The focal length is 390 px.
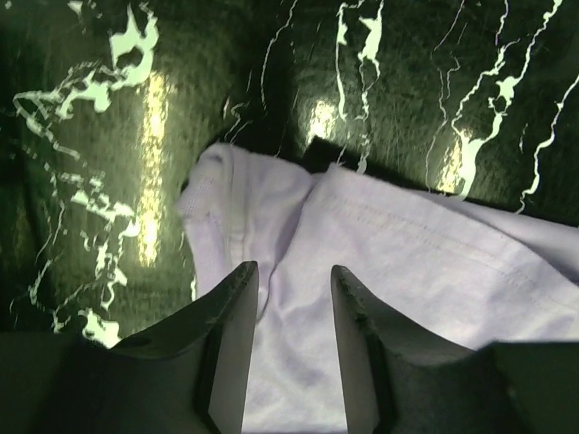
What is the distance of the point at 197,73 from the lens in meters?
0.15

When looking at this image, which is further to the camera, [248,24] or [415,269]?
[415,269]

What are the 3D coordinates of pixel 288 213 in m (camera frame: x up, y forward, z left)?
(0.001, 0.167, 0.000)

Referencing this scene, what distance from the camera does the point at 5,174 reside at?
0.16 metres

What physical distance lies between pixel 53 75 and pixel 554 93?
208 mm

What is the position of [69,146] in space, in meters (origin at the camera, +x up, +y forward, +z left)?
(0.029, 0.161, 0.090)

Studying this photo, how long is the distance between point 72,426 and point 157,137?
0.459ft

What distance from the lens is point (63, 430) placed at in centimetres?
3.7

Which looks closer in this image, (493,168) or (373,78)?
(373,78)

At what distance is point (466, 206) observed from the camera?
185 millimetres

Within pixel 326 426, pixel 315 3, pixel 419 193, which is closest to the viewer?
pixel 315 3

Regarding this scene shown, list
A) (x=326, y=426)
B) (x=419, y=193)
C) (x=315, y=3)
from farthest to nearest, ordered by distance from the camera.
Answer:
(x=326, y=426) > (x=419, y=193) > (x=315, y=3)

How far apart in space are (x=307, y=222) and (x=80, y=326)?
0.13 metres

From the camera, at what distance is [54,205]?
0.563 feet

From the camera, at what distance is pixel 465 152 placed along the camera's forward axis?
0.586 feet

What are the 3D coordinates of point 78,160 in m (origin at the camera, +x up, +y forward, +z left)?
(0.023, 0.164, 0.088)

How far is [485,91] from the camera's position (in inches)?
6.56

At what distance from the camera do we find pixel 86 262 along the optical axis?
0.608 feet

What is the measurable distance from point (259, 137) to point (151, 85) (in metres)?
0.05

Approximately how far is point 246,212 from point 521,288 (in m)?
0.15

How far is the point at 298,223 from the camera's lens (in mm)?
169

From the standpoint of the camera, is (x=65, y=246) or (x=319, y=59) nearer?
(x=319, y=59)
